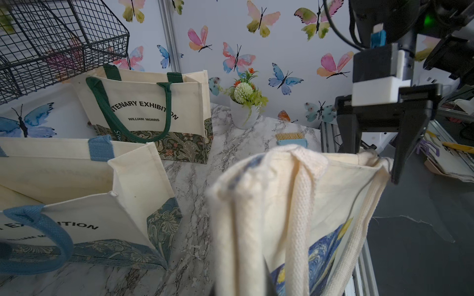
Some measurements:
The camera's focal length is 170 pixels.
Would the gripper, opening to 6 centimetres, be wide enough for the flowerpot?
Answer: no
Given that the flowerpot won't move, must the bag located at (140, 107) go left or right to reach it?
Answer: right
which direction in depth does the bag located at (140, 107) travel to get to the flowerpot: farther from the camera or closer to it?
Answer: farther
